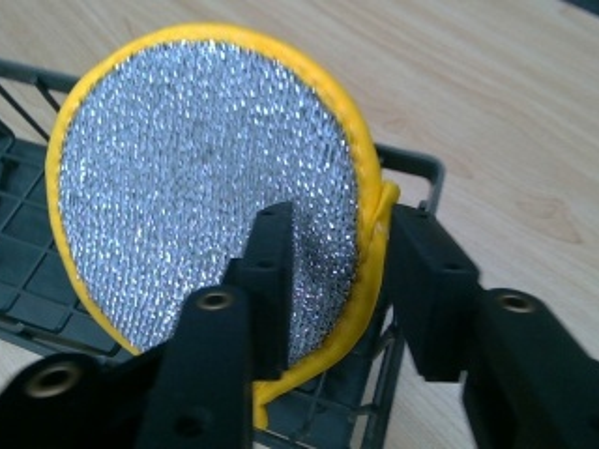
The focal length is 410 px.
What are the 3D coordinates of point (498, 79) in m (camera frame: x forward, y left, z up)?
(0.271, -0.135, 0.098)

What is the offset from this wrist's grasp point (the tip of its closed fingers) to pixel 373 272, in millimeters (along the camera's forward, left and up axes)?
(-5, -8, -6)

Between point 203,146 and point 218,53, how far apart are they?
0.086 feet

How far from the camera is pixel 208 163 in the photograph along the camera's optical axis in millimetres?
121

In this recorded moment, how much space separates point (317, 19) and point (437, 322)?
0.294 meters

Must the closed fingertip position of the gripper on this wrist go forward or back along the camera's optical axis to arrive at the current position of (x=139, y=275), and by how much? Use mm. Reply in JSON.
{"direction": "forward", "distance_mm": 19}

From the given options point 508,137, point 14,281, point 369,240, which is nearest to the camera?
point 369,240

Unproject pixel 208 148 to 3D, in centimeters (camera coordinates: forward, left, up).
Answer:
(12.0, 2.6, 2.2)

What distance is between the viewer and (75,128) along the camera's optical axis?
0.414 feet

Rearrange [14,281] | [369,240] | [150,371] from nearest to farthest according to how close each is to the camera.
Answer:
[150,371] → [369,240] → [14,281]

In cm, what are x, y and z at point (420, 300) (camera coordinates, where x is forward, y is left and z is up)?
(7.7, -2.3, -1.4)

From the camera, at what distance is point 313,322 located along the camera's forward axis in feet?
0.401

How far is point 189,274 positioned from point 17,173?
155 millimetres

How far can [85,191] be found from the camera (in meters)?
0.130

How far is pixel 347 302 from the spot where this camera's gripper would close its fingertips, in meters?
0.015

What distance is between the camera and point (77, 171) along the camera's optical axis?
129 millimetres

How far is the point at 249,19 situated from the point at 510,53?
7.60 inches

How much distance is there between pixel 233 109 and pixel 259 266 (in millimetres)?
59

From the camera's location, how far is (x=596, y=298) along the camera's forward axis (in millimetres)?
202

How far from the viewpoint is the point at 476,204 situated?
230mm

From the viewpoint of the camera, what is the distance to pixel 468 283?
7.1 cm

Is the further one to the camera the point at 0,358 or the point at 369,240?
the point at 0,358

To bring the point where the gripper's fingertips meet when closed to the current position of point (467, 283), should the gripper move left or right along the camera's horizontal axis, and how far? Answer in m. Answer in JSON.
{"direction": "right", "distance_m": 0.018}

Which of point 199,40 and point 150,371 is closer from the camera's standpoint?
point 150,371

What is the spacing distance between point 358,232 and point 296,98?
0.134 ft

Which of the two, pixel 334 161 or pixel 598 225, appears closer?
pixel 334 161

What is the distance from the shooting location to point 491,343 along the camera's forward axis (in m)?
0.062
